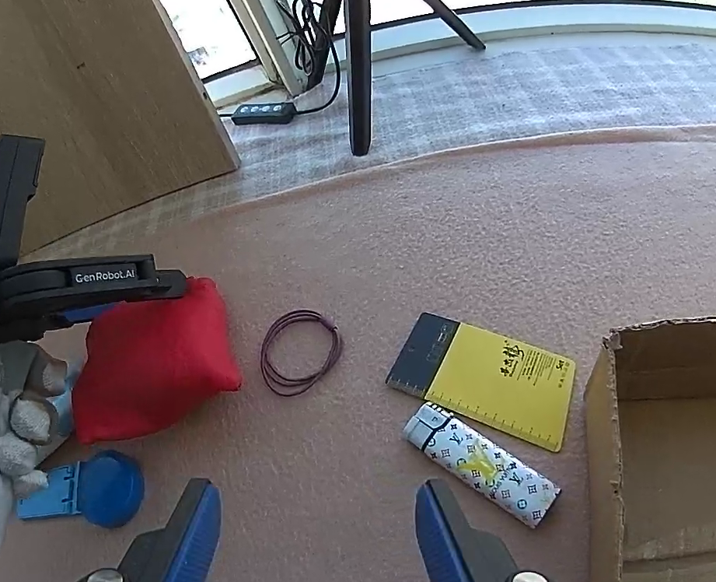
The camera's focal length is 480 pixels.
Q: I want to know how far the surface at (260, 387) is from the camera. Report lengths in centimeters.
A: 26.8 centimeters.
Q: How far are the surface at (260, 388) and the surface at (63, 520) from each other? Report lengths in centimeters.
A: 16.7 centimeters.
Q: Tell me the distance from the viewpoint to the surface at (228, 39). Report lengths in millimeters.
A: 450 millimeters.
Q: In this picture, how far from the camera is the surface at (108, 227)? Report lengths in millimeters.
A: 417 millimeters.
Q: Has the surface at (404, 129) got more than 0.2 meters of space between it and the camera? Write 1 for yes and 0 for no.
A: 1
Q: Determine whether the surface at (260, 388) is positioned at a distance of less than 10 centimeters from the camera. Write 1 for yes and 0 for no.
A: 0
